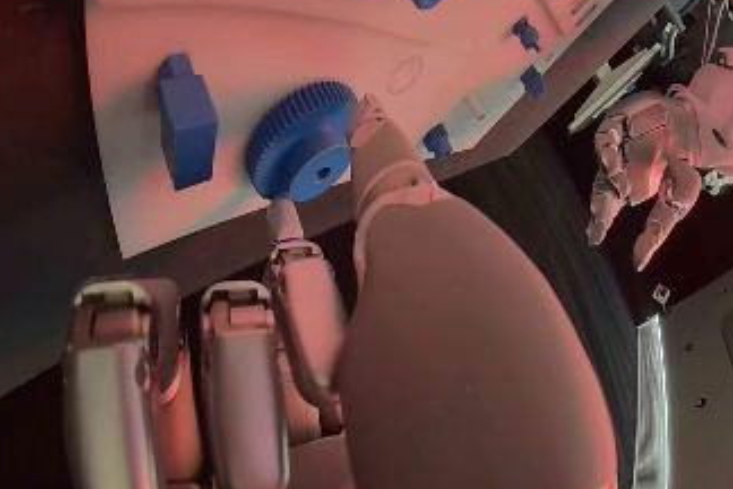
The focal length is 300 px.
longest dimension the blue block
(in inches) Answer: 1.2
Given the blue block and the gear, return the one closer to the camera. Answer: blue block
Distance of the blue block relative to the gear in inches? Answer: 2.5
